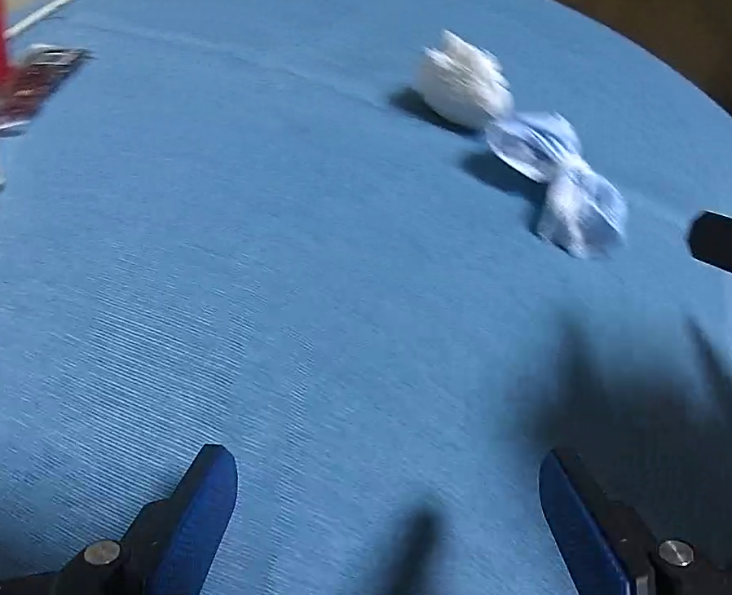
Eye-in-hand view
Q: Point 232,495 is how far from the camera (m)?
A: 0.112 meters
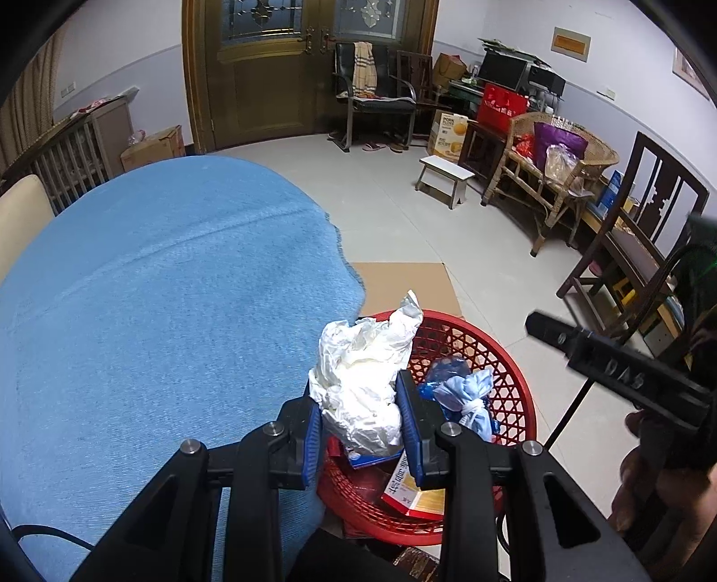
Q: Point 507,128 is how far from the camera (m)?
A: 1.274 meters
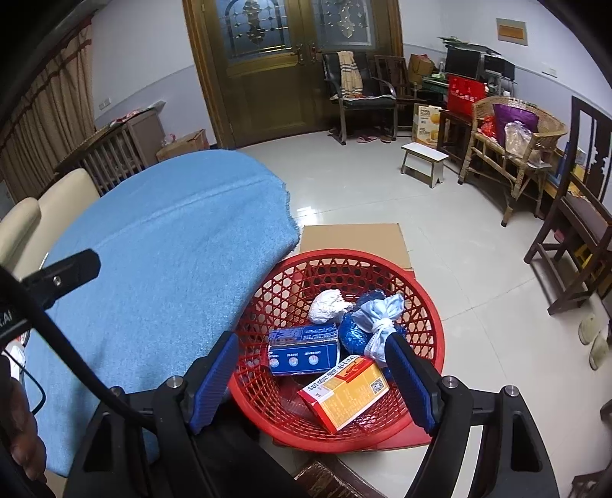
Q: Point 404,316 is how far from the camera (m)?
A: 0.284 meters
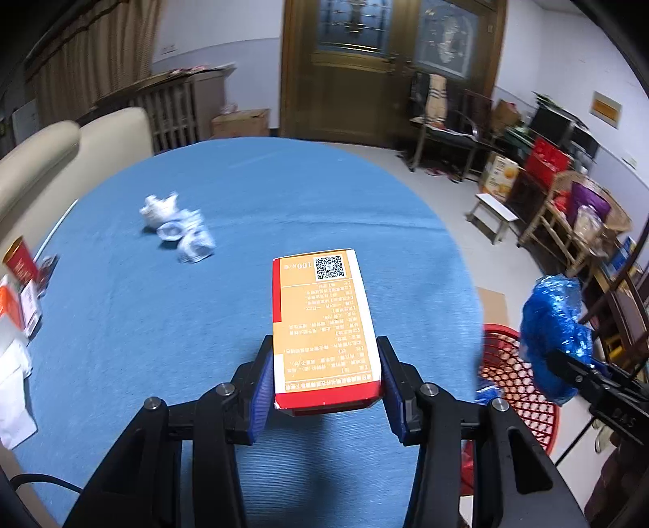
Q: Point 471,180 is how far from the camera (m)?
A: 2.103 meters
